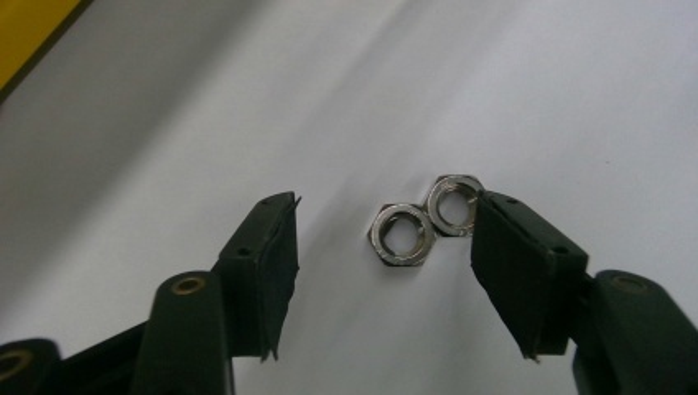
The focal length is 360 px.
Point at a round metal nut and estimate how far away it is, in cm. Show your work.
Location: (394, 211)
Endpoints: (369, 235), (435, 235)
Span in pixels = 435 - 369 = 66 px
True span ≈ 2.2 cm
Depth = focal length · true span / span in pixels = 360 · 2.2 / 66 = 12.0 cm
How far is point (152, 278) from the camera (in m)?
0.129
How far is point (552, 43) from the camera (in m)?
0.136
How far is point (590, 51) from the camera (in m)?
0.135
